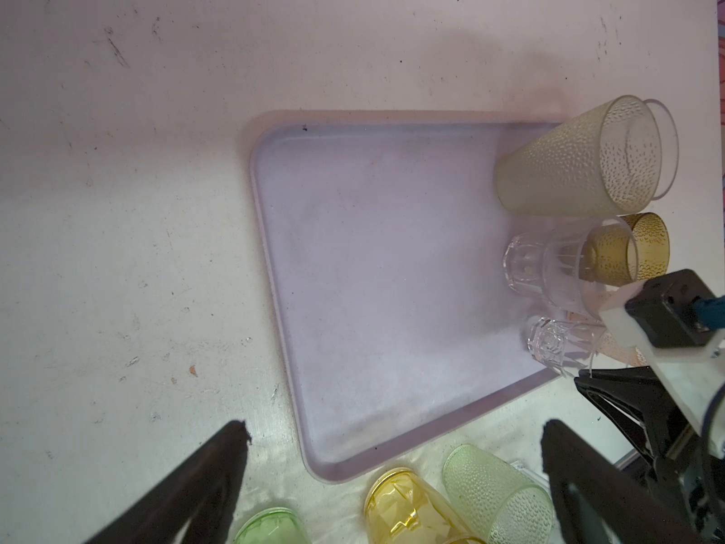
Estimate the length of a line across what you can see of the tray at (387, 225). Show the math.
Real size ≈ 27.3 cm
Edge pixels: (401, 124), (408, 450)
Apparent size = √((408 - 401)² + (450 - 124)²) = 326 px
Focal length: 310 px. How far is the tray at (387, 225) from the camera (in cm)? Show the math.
Depth = focal length × real size / apparent size = 310 × 27.3 / 326 = 26.0 cm
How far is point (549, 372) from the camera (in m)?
0.360
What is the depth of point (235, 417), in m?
0.226
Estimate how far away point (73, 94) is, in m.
0.180
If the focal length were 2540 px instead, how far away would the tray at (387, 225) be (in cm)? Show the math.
Depth = focal length × real size / apparent size = 2540 × 27.3 / 326 = 212.7 cm
